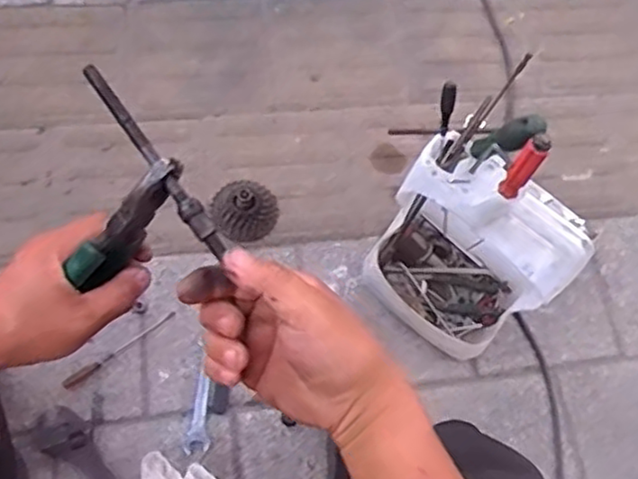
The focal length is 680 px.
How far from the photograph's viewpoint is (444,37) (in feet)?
4.243

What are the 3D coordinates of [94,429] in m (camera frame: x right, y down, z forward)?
(-0.319, 0.270, 0.963)

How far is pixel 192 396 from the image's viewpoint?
982 millimetres

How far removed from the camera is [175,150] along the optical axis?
113.3 cm

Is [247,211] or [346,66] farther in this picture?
[346,66]

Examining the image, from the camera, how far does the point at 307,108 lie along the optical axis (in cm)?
120.7

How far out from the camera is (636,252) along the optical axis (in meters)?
1.181

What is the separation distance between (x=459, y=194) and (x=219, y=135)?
50.2cm

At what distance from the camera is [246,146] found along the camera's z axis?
1151 millimetres

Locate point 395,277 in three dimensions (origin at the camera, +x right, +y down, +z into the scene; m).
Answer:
(0.118, 0.059, 1.054)

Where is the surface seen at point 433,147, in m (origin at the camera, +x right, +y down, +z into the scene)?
(0.141, -0.114, 0.831)

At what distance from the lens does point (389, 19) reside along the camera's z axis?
1.291 meters

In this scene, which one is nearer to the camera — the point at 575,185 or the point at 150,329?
the point at 150,329

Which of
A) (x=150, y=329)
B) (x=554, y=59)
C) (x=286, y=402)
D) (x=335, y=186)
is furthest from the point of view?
(x=554, y=59)

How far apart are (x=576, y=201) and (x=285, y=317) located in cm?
92.7

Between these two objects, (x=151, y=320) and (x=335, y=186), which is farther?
(x=335, y=186)

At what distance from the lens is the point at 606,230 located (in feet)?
3.907

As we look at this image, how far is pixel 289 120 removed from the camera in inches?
46.65

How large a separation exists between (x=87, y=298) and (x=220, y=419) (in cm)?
53.1

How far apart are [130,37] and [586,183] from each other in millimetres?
851

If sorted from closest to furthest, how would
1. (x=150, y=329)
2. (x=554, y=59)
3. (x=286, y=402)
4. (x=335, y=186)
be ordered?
(x=286, y=402) < (x=150, y=329) < (x=335, y=186) < (x=554, y=59)

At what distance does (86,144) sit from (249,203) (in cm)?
29.8

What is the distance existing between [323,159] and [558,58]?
1.690 ft
